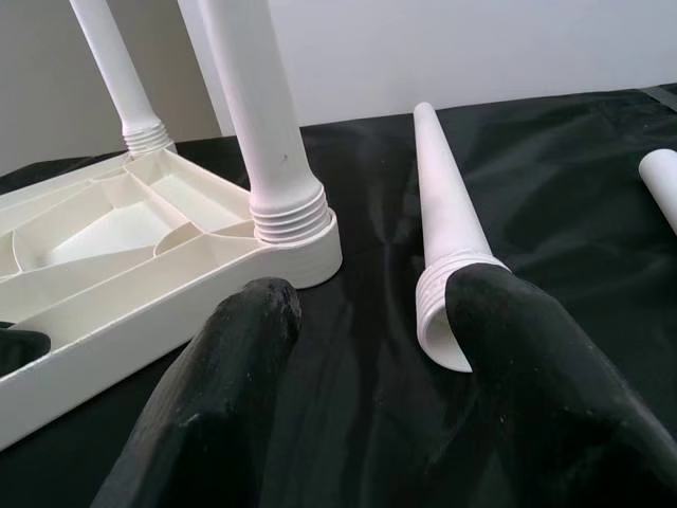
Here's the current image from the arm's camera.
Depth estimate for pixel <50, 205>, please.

38.1cm

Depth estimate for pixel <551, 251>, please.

24.3cm

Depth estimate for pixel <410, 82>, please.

52.1cm

